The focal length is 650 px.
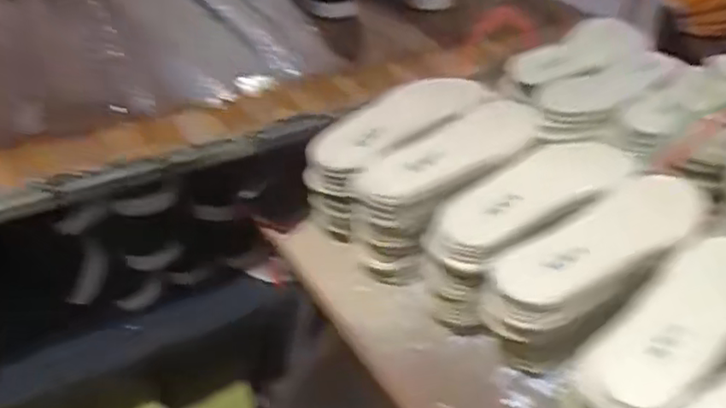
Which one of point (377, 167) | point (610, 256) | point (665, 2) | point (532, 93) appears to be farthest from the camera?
point (665, 2)

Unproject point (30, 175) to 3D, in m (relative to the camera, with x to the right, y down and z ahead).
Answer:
(-0.324, -0.028, 0.636)

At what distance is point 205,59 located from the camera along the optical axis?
3.462 ft

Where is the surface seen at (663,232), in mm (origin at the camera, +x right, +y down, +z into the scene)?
(265, 25, 576)

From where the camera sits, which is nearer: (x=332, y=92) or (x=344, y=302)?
(x=344, y=302)

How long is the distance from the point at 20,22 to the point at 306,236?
642 mm

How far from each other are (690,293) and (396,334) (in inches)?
10.21

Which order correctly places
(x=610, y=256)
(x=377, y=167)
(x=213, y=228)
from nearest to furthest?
(x=610, y=256), (x=377, y=167), (x=213, y=228)

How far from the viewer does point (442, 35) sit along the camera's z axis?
3.118 ft

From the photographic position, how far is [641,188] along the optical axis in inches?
24.64

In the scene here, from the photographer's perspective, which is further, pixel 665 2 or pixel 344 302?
pixel 665 2

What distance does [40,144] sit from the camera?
2.205 feet

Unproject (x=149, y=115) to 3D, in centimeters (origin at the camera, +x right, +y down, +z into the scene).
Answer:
(-24.7, -10.2, 75.3)

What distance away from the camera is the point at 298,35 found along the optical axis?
3.200 ft

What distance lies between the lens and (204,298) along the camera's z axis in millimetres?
920

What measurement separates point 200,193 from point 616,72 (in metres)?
0.538

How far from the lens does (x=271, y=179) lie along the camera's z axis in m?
0.783

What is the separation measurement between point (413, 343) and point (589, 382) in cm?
17.3

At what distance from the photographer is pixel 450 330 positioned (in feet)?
2.037

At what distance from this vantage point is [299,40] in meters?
0.980

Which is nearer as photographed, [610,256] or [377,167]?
[610,256]

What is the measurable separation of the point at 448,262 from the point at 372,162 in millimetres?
134

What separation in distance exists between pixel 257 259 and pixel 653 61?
23.35 inches
